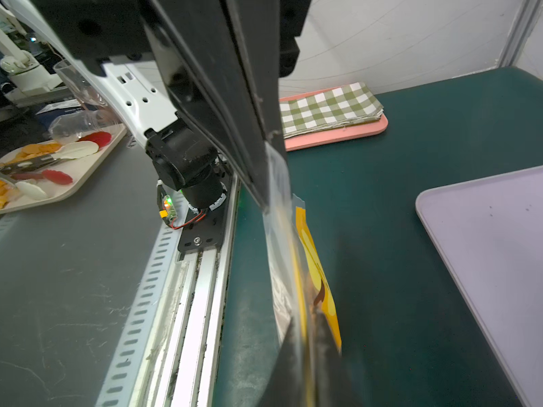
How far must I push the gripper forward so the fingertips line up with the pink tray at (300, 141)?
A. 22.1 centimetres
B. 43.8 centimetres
B
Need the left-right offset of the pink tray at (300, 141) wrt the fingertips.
Left: 1.5 centimetres
